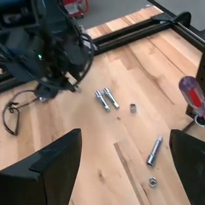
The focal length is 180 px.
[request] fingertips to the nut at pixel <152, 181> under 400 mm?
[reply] Yes.
